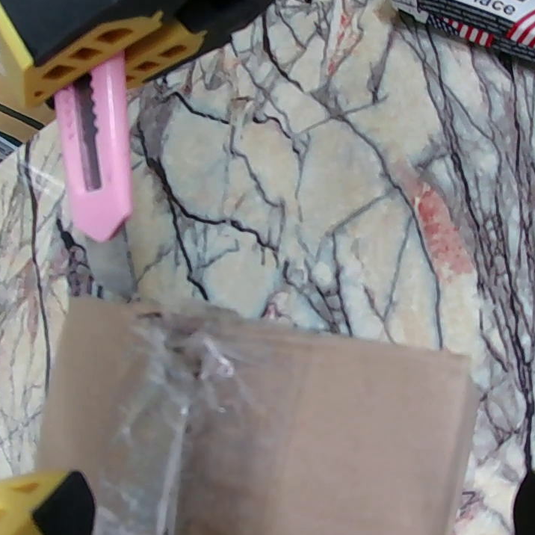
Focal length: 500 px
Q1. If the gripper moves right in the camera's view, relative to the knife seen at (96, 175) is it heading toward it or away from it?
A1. Away from it.

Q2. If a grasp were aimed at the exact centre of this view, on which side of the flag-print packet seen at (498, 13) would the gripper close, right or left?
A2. Left.

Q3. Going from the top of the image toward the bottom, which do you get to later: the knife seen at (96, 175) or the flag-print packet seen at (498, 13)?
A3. The knife.

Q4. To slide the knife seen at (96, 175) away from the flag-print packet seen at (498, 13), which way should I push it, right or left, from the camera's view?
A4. Left.

